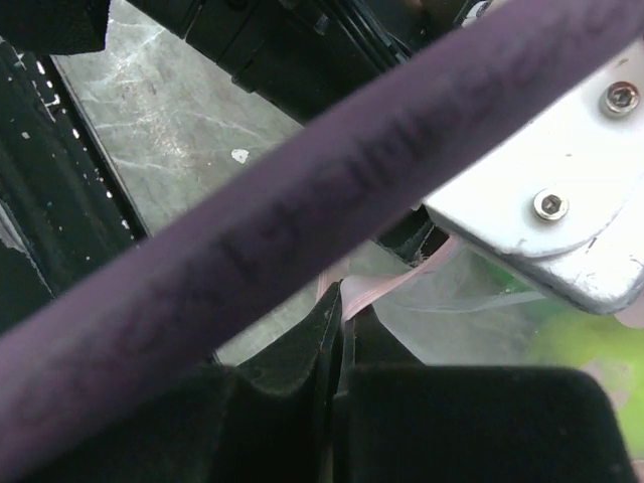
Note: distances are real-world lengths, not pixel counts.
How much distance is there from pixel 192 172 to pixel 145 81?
0.199 feet

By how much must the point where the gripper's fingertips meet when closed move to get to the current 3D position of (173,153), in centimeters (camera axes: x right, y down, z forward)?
(-9.9, -7.2, 12.7)

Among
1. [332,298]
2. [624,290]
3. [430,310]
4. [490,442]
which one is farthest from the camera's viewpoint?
[430,310]

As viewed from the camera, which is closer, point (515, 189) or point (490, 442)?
point (490, 442)

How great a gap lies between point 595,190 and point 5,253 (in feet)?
1.061

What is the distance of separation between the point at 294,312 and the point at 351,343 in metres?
0.195

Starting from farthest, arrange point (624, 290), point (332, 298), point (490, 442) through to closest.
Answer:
point (332, 298), point (624, 290), point (490, 442)

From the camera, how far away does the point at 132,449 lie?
31mm

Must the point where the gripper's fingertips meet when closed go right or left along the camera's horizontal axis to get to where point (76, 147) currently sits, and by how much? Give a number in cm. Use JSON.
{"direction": "left", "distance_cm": 15.6}

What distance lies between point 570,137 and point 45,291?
30.8 cm

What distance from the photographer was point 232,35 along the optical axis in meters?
0.127

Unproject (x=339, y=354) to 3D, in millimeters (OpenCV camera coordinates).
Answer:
(4, 23, 89)

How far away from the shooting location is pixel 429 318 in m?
0.265

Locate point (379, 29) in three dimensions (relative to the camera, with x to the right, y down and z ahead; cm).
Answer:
(1.7, -6.2, 12.6)

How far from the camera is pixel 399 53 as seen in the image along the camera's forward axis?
0.130 meters

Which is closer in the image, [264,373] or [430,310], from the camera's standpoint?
[264,373]

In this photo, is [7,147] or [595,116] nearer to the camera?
[595,116]

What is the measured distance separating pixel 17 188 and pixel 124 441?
0.307m

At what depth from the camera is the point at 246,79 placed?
139mm

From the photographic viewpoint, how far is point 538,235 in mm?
65

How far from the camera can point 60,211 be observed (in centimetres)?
28.3

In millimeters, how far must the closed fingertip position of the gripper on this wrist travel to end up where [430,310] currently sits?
130

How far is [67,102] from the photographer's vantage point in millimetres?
276

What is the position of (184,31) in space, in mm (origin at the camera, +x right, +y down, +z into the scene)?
(-39, -61, 130)

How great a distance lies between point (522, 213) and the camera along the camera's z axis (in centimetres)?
6.5

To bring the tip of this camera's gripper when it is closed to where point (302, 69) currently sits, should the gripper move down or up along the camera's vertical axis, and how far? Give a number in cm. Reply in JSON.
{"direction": "up", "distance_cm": 6.9}

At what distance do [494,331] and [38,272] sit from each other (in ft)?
0.933
